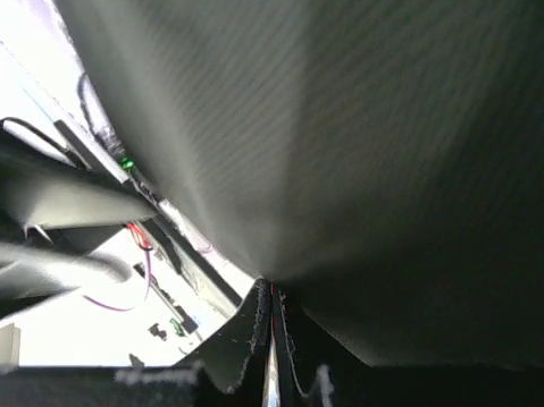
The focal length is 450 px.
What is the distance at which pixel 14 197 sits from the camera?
18.7 centimetres

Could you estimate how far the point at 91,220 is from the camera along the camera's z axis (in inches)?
7.51

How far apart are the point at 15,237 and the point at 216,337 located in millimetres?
97

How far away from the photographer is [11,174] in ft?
0.57

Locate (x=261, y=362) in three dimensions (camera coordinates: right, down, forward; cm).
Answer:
(-0.2, 2.8, 7.8)

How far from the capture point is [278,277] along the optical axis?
0.434 ft

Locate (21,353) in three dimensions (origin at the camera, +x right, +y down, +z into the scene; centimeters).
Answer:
(-59.8, 35.7, 103.6)

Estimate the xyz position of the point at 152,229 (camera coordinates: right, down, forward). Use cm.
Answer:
(-10.7, 2.4, 39.9)

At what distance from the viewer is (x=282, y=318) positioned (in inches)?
4.09

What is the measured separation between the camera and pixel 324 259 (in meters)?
0.10

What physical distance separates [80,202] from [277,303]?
0.11 m

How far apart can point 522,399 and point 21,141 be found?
0.19 m

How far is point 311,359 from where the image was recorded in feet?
0.26

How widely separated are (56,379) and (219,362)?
0.05 m

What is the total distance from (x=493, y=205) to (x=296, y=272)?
66mm

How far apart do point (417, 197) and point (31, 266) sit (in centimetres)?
13.9

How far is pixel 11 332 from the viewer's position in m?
1.03

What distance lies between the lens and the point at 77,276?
15.6 cm
